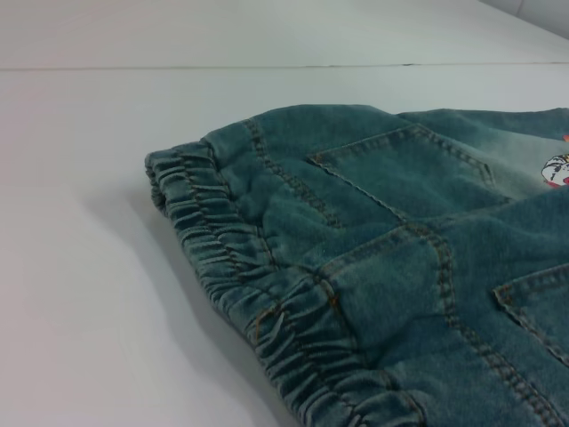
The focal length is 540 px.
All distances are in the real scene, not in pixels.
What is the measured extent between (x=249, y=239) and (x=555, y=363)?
17.2 cm

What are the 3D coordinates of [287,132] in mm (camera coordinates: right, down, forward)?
(7, -65, 419)

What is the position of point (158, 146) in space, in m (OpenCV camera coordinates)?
(-0.088, -0.051, 0.397)

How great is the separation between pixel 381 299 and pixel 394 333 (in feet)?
0.057

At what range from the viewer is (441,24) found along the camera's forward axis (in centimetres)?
89.2

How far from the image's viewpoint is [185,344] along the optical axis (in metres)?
0.259

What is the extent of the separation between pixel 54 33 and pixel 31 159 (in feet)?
0.754

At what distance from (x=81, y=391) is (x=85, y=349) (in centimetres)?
2.3

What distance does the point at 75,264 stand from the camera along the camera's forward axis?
28.6cm

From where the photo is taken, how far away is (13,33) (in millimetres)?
506

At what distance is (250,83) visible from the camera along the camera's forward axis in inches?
20.77

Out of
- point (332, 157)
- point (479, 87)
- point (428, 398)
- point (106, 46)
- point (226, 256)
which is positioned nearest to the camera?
point (428, 398)

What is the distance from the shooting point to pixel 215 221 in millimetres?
321

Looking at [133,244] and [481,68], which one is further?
[481,68]

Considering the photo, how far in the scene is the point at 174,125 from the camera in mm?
427

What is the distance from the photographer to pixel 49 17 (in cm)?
55.8

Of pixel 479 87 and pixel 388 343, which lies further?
pixel 479 87

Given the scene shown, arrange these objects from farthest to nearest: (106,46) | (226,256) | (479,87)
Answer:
(479,87), (106,46), (226,256)

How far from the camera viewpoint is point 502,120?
0.537 meters

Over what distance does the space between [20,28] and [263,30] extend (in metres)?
0.278

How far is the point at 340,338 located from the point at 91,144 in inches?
9.05

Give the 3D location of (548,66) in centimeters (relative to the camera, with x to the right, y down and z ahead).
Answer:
(39.9, -22.2, 80.8)
